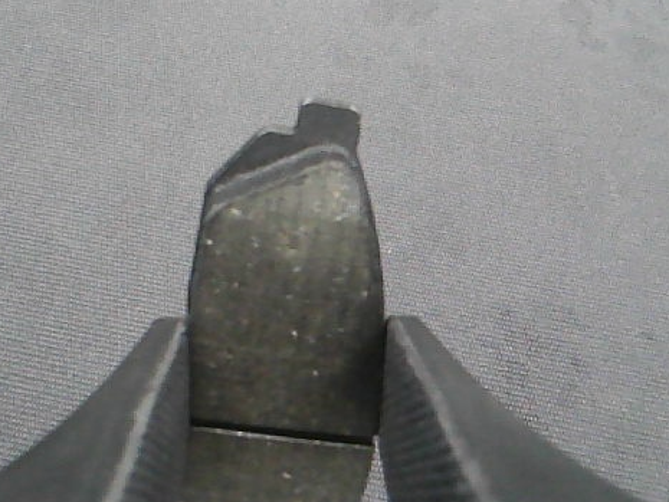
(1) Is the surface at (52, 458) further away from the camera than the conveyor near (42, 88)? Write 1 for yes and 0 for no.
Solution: 0
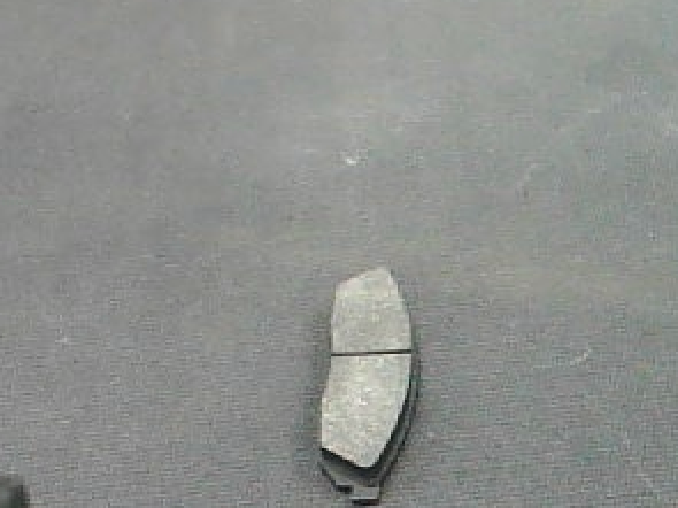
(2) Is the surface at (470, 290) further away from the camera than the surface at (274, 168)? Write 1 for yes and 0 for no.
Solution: 0
